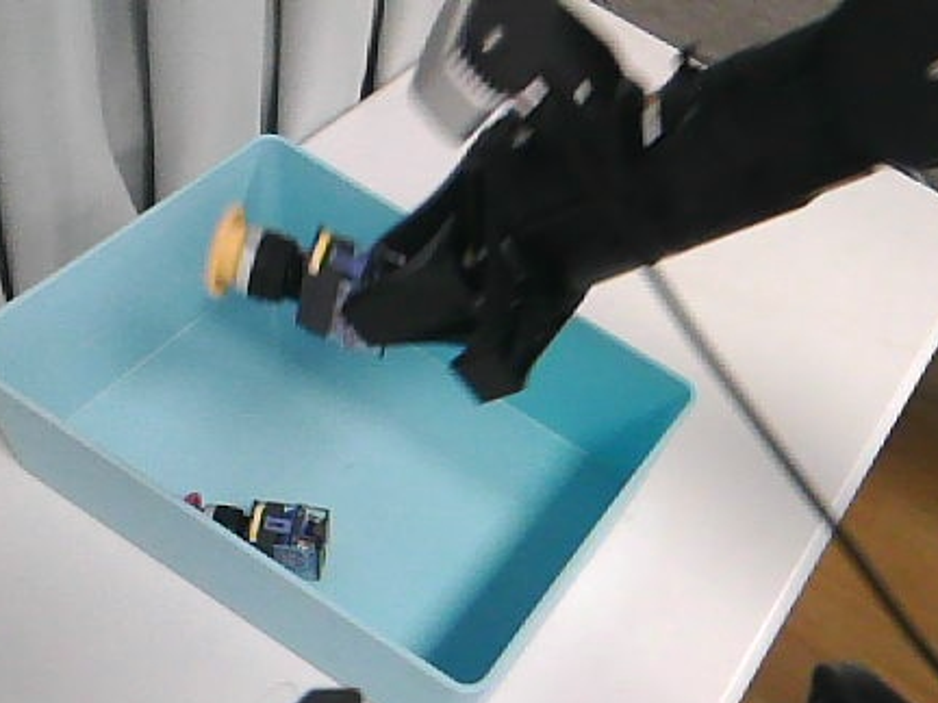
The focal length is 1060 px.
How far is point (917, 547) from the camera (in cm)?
177.2
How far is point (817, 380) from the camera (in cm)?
79.9
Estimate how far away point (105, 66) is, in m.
0.625
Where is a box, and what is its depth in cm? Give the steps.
Location: (140, 391)
Edge pixels: (95, 250), (571, 572)
Size in pixels = √((571 - 95)² + (572 - 250)²) = 575 px
Physical size ≈ 31.6 cm
Distance = focal length × physical size / size in pixels = 1060 × 31.6 / 575 = 58.3 cm
